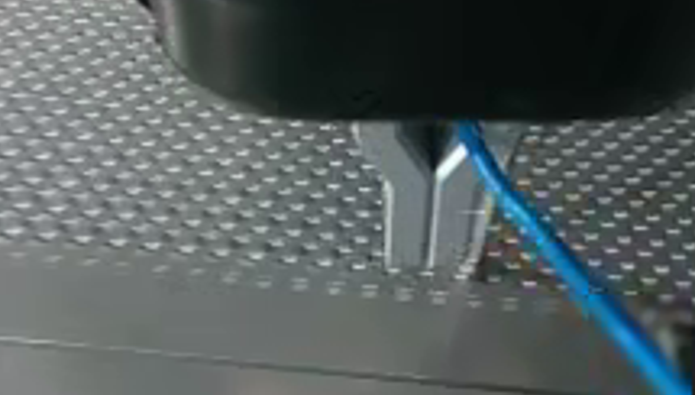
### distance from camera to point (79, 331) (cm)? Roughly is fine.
52cm.

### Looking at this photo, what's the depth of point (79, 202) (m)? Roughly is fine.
0.58m.

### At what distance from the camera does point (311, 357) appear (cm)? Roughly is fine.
52cm.

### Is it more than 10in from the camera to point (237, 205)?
Yes.

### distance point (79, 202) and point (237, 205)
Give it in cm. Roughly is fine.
9cm.

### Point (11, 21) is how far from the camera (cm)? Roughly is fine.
69cm.

